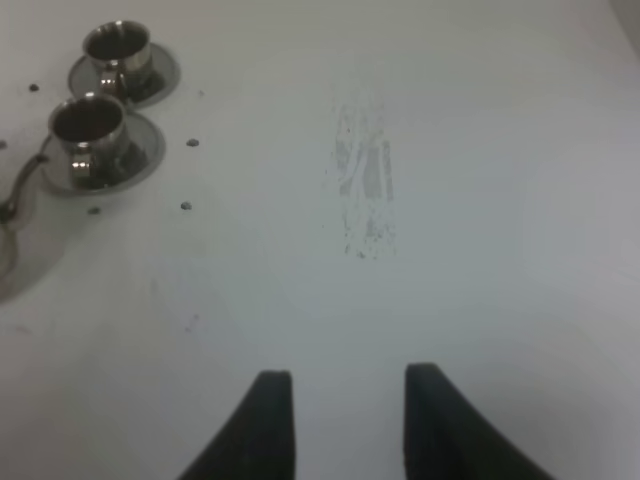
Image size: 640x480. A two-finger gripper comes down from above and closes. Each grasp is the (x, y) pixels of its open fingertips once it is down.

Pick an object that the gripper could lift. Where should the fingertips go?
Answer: [[36, 166], [152, 142]]

